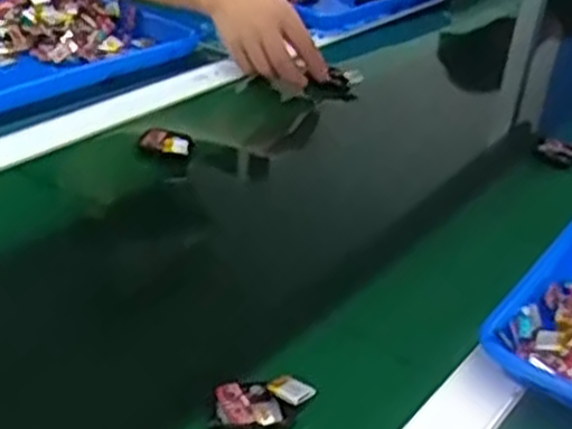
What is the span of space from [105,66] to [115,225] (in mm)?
478

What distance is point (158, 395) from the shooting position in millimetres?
1336

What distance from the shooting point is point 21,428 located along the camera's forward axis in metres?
1.294

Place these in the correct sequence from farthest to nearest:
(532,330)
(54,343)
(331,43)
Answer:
(54,343), (331,43), (532,330)

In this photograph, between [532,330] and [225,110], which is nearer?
[532,330]

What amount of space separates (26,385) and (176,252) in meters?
0.290

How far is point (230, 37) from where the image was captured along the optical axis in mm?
926

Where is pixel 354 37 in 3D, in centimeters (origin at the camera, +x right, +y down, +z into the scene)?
(9.0, -23.4, 116.8)

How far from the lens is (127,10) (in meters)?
1.028

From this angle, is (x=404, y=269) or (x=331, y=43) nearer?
(x=404, y=269)

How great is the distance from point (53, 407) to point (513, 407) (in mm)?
922

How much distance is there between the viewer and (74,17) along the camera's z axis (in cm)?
98.8

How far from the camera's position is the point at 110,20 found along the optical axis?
1.014 m

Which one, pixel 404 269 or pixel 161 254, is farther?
pixel 161 254

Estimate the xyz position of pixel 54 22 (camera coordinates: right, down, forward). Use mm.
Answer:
(-252, -208, 969)

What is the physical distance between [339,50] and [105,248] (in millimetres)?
469

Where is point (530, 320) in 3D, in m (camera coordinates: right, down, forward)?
(0.159, 0.069, 0.577)

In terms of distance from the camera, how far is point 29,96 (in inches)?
33.46

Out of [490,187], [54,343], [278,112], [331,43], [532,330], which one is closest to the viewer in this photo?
[532,330]

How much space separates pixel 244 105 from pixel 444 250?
264 mm

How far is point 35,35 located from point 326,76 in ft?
1.020

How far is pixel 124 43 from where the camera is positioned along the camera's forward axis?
38.36 inches

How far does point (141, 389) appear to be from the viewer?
1332mm
